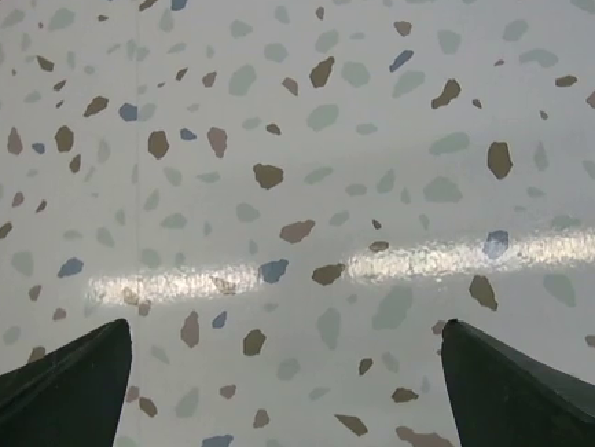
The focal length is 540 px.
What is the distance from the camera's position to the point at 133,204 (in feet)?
1.112

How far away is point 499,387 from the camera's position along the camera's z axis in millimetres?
107

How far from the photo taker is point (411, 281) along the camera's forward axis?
28.7 centimetres

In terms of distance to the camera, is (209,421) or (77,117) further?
(77,117)

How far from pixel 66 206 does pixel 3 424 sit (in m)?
0.293

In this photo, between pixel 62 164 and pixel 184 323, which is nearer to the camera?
pixel 184 323

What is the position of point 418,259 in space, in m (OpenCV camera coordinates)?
(0.064, 0.019, 0.288)

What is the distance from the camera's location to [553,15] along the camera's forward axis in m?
0.301

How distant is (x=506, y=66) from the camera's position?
0.986 ft

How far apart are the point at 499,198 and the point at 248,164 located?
0.468 feet

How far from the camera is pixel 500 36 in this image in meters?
0.305

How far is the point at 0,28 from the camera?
0.399 meters

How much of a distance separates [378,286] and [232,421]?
0.110m

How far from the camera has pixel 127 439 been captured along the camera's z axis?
0.305 metres

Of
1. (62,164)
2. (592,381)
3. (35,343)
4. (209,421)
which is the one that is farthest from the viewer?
(62,164)

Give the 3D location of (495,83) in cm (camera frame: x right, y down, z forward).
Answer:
(10.7, -7.5, 30.0)

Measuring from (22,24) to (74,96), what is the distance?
0.258ft

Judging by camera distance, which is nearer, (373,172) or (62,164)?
(373,172)

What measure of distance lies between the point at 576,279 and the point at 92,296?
0.274 m

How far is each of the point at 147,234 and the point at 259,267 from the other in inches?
2.99

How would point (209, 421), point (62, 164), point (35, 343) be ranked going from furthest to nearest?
point (62, 164), point (35, 343), point (209, 421)

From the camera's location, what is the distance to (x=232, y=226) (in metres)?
0.319

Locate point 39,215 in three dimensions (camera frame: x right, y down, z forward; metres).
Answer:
(-0.171, -0.005, 0.355)
